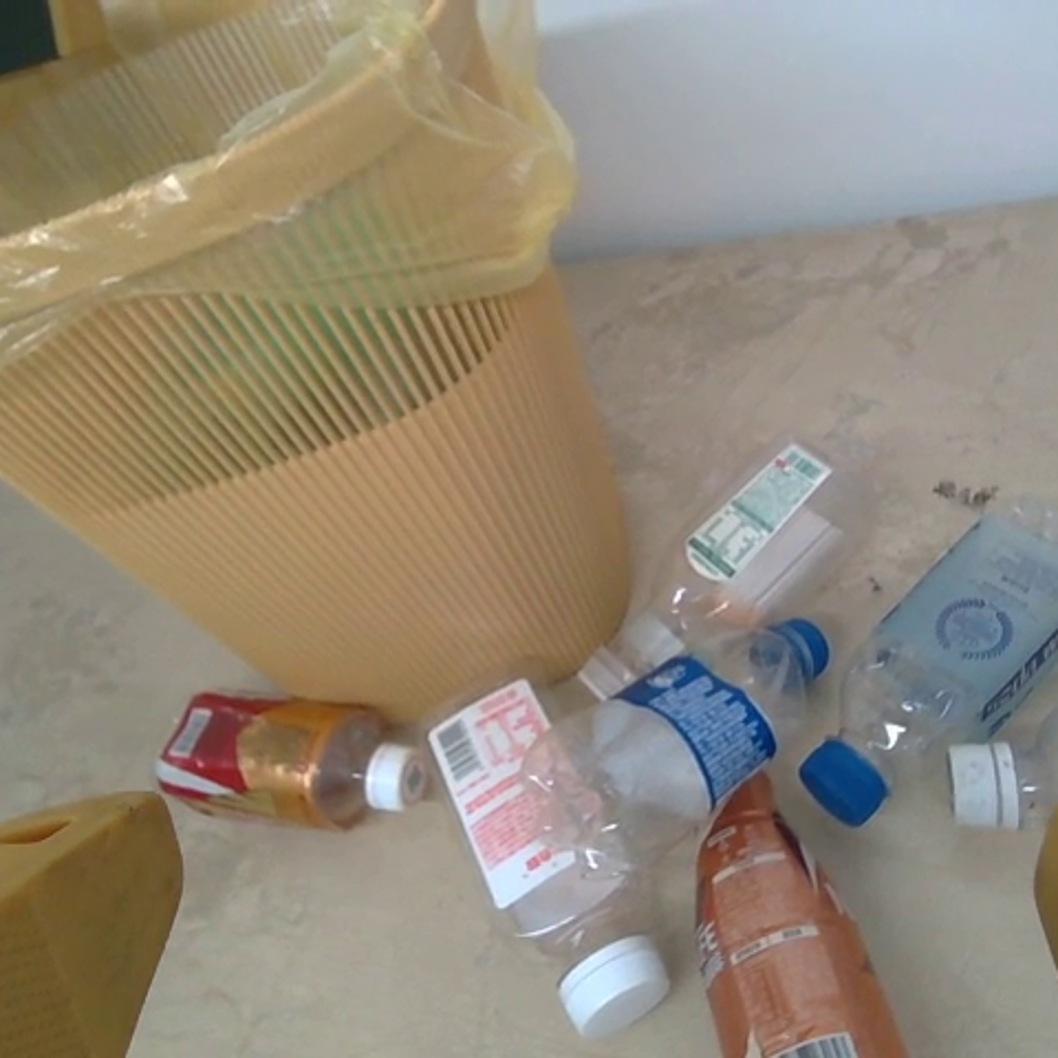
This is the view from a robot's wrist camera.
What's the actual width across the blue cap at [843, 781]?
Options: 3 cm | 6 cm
3 cm

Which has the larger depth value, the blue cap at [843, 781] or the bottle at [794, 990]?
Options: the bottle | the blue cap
the blue cap

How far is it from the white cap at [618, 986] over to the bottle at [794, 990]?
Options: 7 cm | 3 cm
7 cm

